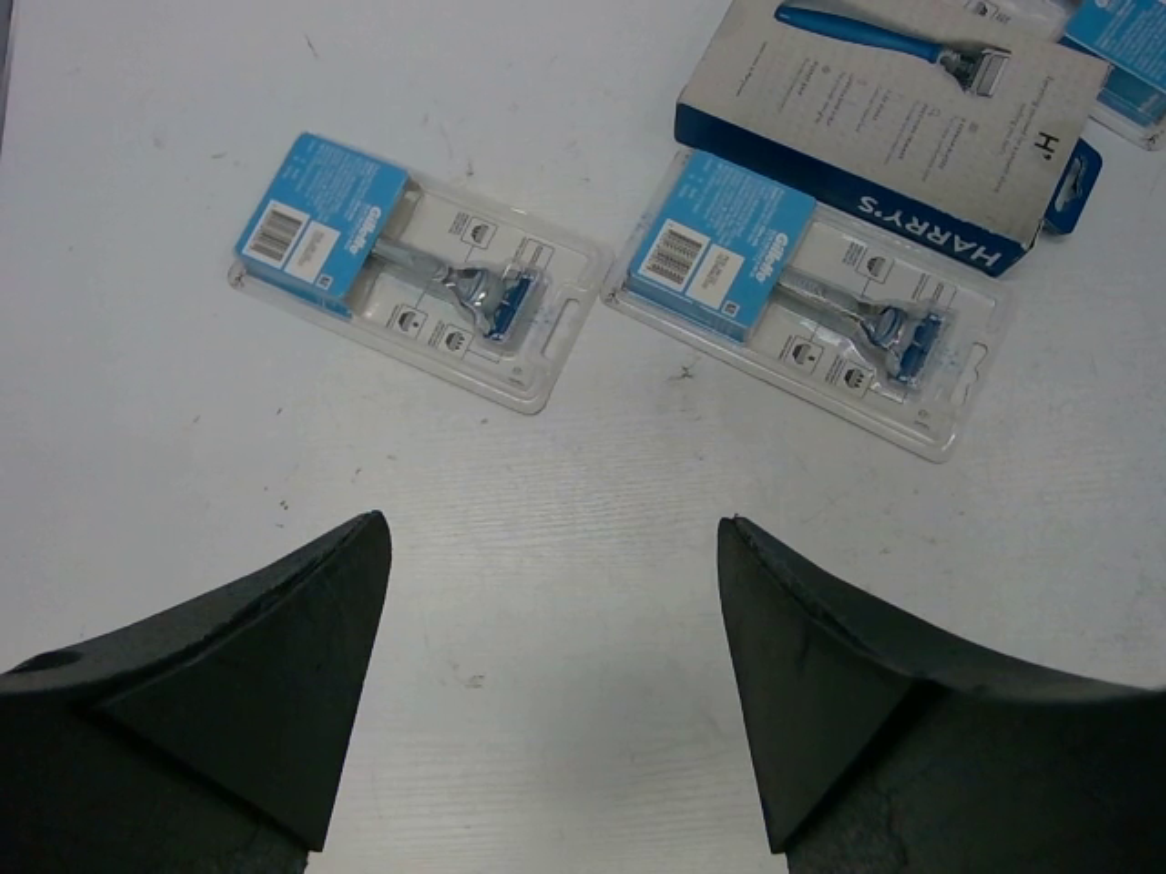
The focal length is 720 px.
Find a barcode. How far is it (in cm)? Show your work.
Location: (281, 226)
Opposite edges: (263, 257), (290, 208)
Span in pixels = sqrt((290 - 263)^2 + (257 - 208)^2) = 56 px
Physical span ≈ 3.0 cm
Depth = focal length * physical span / span in pixels = 720 * 3.0 / 56 = 38.6 cm
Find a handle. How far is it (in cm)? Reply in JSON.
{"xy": [844, 28], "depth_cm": 37.2}
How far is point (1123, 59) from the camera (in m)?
0.37
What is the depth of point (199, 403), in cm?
38.6
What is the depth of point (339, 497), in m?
0.37
